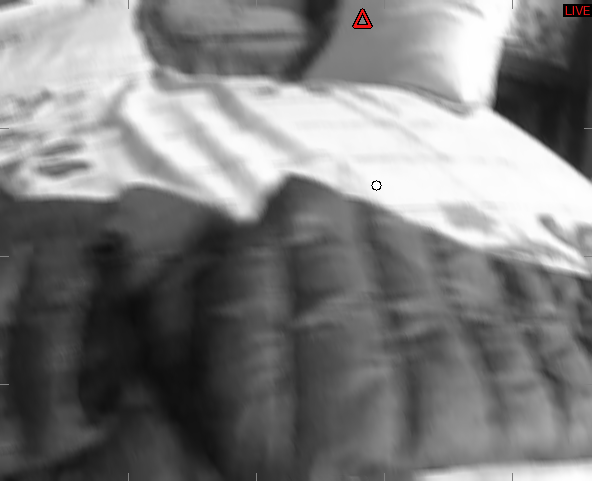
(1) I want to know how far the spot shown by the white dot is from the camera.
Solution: approx. 41.9 cm
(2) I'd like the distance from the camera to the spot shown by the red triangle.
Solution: approx. 87.2 cm
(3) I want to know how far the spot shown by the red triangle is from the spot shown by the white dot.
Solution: approx. 60.5 cm
